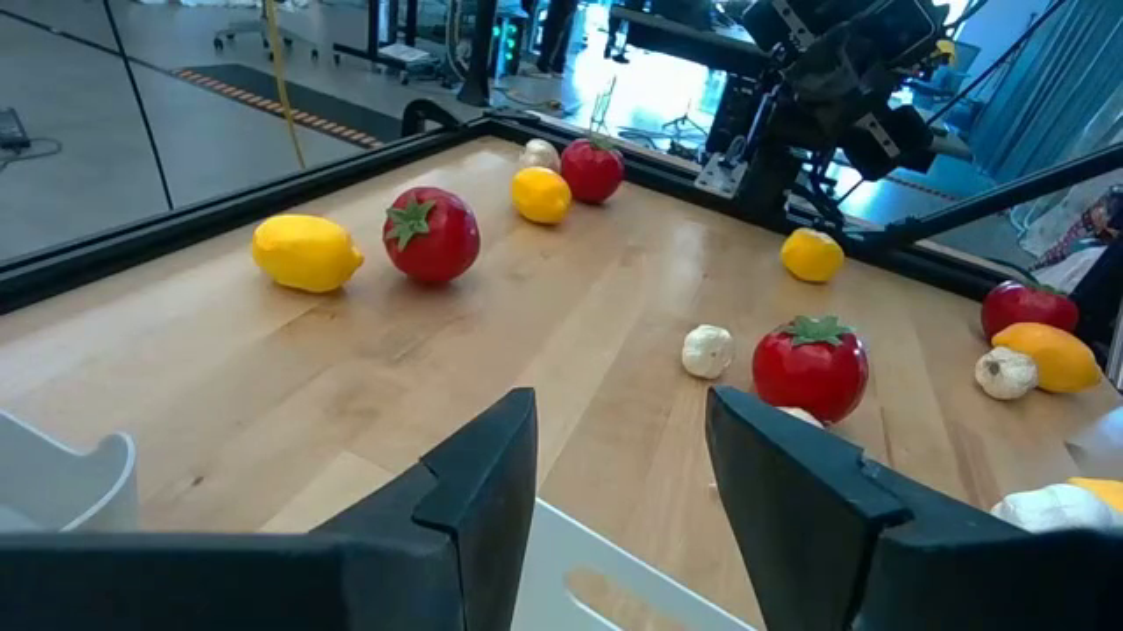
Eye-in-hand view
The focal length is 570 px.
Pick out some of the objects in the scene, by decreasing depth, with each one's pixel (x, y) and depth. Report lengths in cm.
white garlic bulb: [537, 151]; 63.1 cm
red tomato: [592, 170]; 59.6 cm
yellow lemon: [808, 253]; 55.7 cm
yellow lemon: [541, 195]; 53.0 cm
red tomato: [1011, 302]; 52.9 cm
yellow lemon: [1064, 363]; 47.2 cm
white garlic bulb: [1002, 374]; 44.5 cm
white garlic bulb: [708, 351]; 38.9 cm
red tomato: [432, 235]; 38.4 cm
yellow lemon: [313, 255]; 36.0 cm
red tomato: [818, 367]; 34.4 cm
white garlic bulb: [1055, 507]; 28.2 cm
white plastic container: [46, 484]; 19.1 cm

